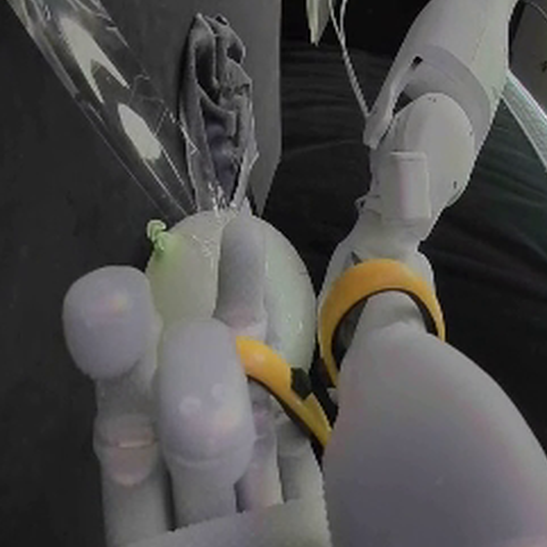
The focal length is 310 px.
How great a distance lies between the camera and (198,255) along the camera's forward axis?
0.711 ft

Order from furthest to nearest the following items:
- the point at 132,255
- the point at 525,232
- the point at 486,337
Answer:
the point at 525,232, the point at 486,337, the point at 132,255

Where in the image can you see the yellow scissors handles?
(364, 291)

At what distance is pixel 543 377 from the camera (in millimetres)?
769

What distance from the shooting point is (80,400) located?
7.74 inches

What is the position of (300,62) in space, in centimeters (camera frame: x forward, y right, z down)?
(219.6, 15.4, -129.3)

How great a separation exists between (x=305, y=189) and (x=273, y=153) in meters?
0.542

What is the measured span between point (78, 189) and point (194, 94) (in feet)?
0.509

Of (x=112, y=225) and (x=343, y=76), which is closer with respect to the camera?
(x=112, y=225)

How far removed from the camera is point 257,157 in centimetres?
62.0

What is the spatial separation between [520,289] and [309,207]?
90.6 cm

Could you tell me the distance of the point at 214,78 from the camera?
0.334 metres

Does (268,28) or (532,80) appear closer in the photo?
(268,28)

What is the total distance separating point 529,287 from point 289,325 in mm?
1280

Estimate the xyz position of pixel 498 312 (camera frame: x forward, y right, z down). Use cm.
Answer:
(92.4, 81.8, 8.3)

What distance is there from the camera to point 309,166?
137.0 cm

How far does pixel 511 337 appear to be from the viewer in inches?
34.12

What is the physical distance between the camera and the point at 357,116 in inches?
65.02
